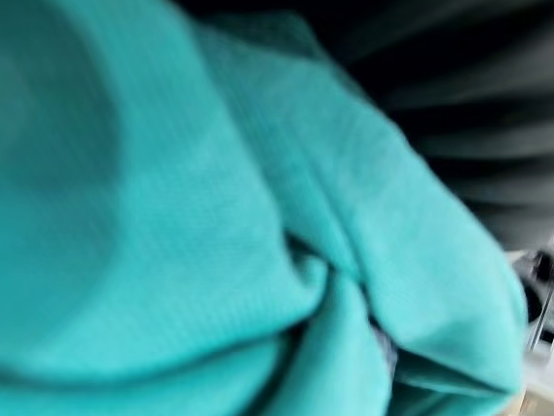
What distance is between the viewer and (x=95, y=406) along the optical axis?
0.04m

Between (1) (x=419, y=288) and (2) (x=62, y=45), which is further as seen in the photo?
(1) (x=419, y=288)

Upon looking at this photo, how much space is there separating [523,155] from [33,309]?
12.7 cm

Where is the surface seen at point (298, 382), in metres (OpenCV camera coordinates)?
(0.004, 0.029, 0.048)

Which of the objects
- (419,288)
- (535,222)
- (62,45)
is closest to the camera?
(62,45)

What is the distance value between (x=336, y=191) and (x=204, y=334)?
3.2 cm

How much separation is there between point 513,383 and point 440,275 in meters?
0.04

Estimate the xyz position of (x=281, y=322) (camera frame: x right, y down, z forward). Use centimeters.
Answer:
(0.1, 2.0, 5.0)

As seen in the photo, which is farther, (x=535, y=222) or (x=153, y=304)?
(x=535, y=222)

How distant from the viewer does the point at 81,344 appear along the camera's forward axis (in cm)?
4.0

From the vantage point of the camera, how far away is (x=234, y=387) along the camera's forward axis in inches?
1.81

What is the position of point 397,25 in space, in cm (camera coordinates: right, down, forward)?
(2.9, -4.4, 7.3)

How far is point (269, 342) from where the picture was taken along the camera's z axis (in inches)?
1.99

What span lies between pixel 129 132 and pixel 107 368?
34mm

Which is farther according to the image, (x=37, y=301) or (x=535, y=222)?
(x=535, y=222)

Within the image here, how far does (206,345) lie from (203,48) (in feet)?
0.15

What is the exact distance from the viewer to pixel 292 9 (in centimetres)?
6.6

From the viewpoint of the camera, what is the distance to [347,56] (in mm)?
68

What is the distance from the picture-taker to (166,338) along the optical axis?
0.143ft

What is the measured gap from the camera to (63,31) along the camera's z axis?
0.04m

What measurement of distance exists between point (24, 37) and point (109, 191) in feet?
0.07

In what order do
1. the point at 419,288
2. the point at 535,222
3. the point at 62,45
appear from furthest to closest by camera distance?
the point at 535,222, the point at 419,288, the point at 62,45

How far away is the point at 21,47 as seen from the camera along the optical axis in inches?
1.54
